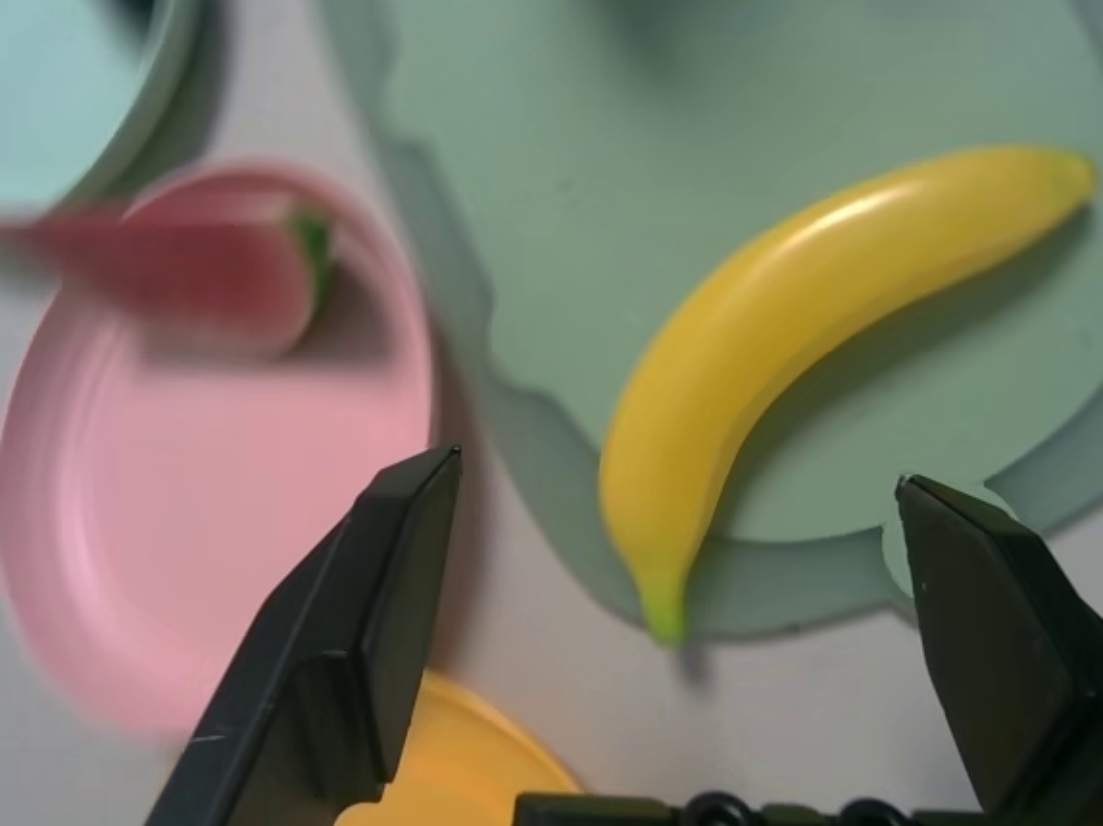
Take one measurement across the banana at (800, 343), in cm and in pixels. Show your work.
Actual size ~ 14.3 cm
Edges: (615, 544), (980, 149)
Apparent size = sqrt((980 - 615)**2 + (544 - 149)**2) = 538 px
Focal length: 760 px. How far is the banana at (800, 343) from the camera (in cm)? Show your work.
Depth = focal length * actual size / apparent size = 760 * 14.3 / 538 = 20.2 cm
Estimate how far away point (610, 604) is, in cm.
24.4
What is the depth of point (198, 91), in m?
0.325
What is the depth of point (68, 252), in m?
0.251
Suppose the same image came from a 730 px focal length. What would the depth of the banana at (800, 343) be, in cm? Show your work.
Depth = focal length * actual size / apparent size = 730 * 14.3 / 538 = 19.4 cm
